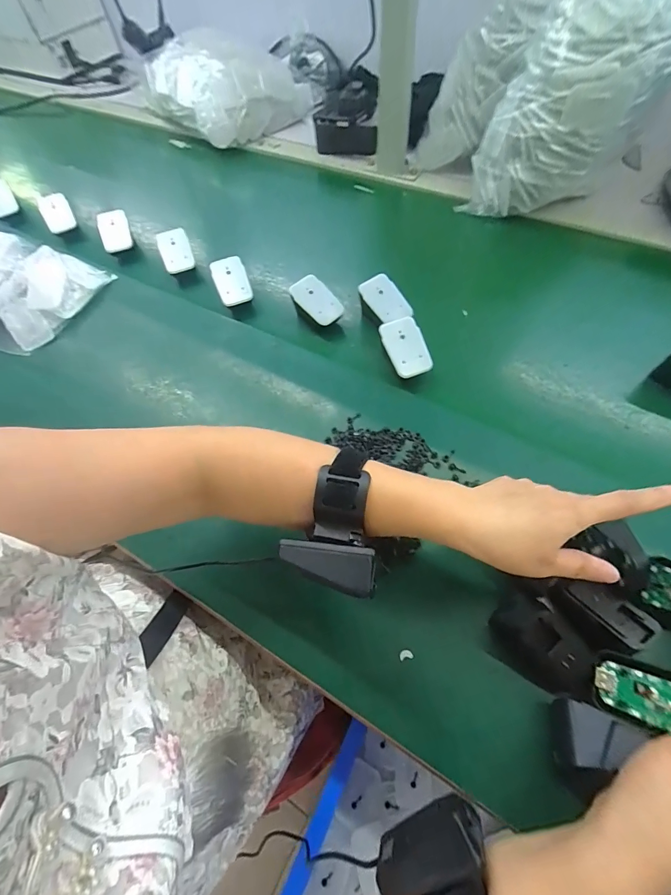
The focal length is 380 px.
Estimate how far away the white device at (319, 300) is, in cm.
48.4
